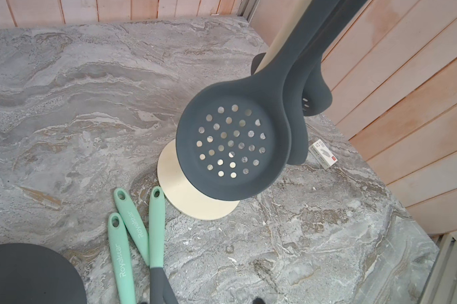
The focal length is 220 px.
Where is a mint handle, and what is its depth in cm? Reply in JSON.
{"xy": [125, 204], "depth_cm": 27.9}
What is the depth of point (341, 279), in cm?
35.0
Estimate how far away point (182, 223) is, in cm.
30.5
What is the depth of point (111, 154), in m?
0.315
